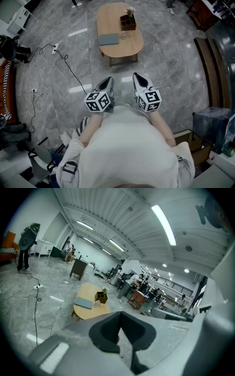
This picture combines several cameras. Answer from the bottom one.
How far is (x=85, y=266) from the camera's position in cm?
183.0

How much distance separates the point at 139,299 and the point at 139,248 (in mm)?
2538

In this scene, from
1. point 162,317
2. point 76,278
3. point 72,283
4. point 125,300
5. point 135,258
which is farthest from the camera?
point 135,258

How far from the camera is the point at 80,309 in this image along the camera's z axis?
489 mm

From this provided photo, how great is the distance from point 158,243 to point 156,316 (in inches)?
100.11

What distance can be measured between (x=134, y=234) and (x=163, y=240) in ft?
3.898

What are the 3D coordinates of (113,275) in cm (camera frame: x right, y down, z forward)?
(-33.1, -52.1, 388.6)

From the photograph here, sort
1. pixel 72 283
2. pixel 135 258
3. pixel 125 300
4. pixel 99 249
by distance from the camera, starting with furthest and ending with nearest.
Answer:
1. pixel 99 249
2. pixel 135 258
3. pixel 125 300
4. pixel 72 283

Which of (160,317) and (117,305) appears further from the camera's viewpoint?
(117,305)

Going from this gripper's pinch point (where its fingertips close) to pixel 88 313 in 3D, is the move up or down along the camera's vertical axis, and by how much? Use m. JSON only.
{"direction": "down", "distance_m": 0.275}

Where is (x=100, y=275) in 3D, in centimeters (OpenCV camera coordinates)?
(-140.2, -60.6, 421.1)

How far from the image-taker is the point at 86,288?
36.68 inches

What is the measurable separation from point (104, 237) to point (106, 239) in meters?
0.223

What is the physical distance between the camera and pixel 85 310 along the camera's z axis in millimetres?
528

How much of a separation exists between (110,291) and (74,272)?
1771 millimetres

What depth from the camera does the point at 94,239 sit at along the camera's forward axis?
3876 millimetres

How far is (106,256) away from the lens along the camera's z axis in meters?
4.731

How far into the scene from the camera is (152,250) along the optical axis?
2097 mm

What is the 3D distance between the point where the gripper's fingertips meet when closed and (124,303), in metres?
2.308

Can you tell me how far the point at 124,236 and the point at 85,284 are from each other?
271.4 centimetres

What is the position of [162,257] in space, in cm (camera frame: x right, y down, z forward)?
(202.9, -122.3, 206.7)

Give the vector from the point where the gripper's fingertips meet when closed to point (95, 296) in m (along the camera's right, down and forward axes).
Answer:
(-0.397, 0.164, 0.777)

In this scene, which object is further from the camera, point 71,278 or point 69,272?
point 69,272

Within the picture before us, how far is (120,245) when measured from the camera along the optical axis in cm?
337.8

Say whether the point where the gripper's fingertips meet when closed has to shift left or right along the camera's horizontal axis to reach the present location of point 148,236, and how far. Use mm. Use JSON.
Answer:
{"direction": "right", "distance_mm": 1101}

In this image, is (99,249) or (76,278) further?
(99,249)

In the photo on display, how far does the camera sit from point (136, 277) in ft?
6.968
